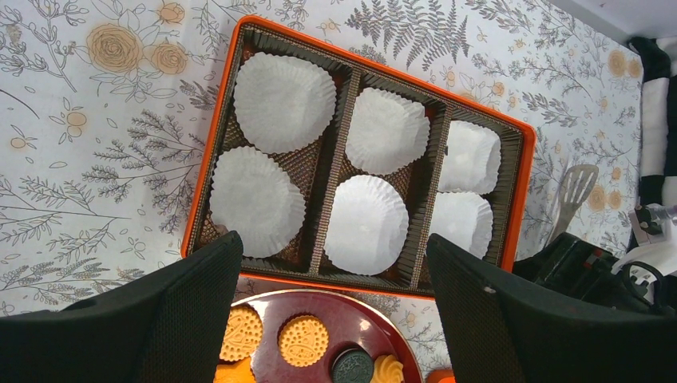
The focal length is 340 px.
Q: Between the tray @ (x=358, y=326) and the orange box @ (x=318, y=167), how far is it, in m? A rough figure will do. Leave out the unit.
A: 0.17
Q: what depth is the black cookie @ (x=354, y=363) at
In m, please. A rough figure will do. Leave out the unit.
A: 0.34
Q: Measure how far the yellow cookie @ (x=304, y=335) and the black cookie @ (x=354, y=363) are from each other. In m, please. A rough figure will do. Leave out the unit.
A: 0.06
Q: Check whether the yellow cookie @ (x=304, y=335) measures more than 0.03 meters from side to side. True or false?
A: true
